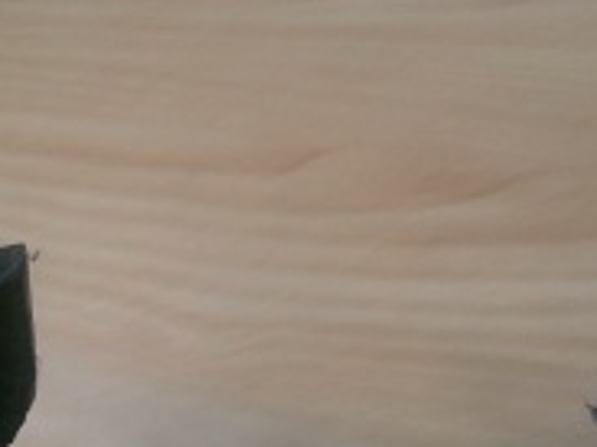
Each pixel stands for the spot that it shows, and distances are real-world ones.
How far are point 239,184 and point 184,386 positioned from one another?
6.5cm

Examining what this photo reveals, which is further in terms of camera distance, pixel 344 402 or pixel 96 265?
pixel 96 265

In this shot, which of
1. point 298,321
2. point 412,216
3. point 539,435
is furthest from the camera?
point 412,216

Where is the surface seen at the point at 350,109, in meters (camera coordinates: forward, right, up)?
(0.218, 0.015, 0.034)

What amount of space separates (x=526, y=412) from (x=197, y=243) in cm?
8.6

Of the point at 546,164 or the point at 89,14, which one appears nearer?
the point at 546,164

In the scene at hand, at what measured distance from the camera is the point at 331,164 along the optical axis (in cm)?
19.8

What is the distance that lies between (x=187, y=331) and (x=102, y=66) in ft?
0.41

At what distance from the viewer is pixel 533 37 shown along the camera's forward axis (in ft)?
0.79

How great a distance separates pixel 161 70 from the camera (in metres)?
0.24

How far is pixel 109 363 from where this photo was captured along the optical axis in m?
0.15

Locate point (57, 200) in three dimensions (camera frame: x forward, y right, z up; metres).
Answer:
(0.193, -0.067, 0.006)

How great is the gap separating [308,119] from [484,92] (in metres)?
0.05

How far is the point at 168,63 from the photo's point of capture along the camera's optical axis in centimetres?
24.3

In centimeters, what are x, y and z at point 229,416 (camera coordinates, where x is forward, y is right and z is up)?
(14.1, -1.4, -3.9)

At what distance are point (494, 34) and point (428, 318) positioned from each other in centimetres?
12.6

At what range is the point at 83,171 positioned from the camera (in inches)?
7.97

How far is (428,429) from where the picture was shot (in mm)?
138

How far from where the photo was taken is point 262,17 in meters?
0.26

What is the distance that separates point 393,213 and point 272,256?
33 millimetres

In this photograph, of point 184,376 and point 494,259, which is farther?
point 494,259

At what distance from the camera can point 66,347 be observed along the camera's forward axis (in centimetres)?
15.6

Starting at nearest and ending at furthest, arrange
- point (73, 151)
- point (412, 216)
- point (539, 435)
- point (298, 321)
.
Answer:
point (539, 435)
point (298, 321)
point (412, 216)
point (73, 151)
